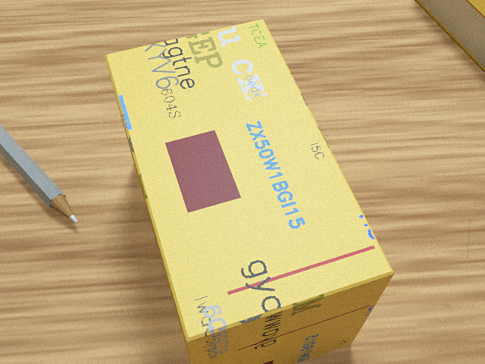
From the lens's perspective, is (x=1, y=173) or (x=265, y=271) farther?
(x=1, y=173)

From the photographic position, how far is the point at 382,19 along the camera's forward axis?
0.335 m

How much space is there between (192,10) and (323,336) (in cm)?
21.5

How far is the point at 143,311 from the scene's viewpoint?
0.780 feet

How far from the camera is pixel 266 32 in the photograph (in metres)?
0.222

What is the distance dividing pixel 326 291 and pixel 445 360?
0.095m

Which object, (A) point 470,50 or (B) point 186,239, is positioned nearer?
(B) point 186,239

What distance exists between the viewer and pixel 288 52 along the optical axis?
319mm

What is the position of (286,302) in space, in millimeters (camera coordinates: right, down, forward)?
(13, 35, 163)

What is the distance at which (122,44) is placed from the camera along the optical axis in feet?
1.053

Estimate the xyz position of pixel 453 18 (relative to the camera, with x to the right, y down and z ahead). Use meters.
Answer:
(0.120, -0.093, 0.321)

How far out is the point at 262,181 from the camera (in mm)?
185

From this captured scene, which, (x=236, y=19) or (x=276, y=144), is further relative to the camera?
(x=236, y=19)

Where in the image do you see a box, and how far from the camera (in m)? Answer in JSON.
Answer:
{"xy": [245, 200], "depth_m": 0.181}

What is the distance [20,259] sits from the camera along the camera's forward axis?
250 mm

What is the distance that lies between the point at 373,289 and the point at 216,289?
50 mm

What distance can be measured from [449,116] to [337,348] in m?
0.141

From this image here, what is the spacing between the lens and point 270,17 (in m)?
0.334
